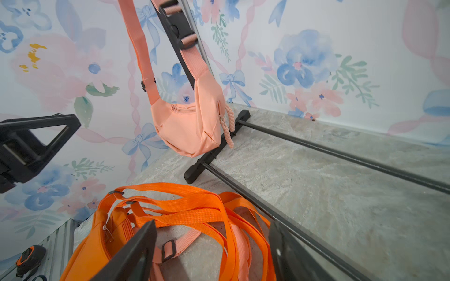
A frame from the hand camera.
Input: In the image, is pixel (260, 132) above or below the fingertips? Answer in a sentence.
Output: In the image, pixel (260, 132) is above the fingertips.
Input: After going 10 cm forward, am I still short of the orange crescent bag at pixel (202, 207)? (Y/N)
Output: Y.
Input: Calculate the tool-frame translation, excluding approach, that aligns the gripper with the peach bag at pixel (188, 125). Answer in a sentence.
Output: To center the peach bag at pixel (188, 125) on the tool axis, the gripper moves 7 cm left and 6 cm down.
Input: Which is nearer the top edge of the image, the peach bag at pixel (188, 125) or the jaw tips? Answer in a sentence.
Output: The peach bag at pixel (188, 125) is closer to the top edge than the jaw tips.
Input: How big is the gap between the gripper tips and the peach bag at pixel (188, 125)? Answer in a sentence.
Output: The gap between the jaw tips and the peach bag at pixel (188, 125) is about 34 cm.
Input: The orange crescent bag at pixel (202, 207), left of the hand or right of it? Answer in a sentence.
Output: Relative to my fingers, the orange crescent bag at pixel (202, 207) is on my left.
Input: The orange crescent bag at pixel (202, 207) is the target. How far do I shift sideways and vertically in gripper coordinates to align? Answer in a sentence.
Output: Aligning the claw with the orange crescent bag at pixel (202, 207) in the tool frame takes 3 cm left and 17 cm down.
